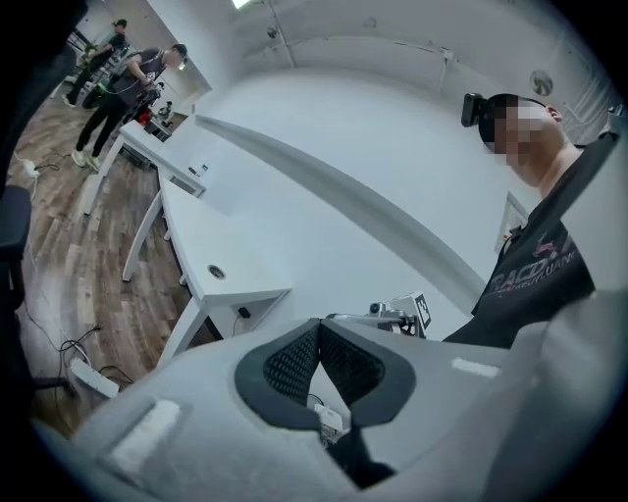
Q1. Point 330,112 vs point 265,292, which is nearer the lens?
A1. point 265,292

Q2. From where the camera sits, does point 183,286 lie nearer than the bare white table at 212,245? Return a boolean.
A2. false

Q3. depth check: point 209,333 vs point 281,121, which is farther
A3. point 281,121

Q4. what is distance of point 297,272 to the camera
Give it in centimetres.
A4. 87.7 centimetres

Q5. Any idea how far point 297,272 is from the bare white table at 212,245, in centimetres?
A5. 49.1 centimetres

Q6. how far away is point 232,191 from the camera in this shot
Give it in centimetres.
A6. 116.3 centimetres

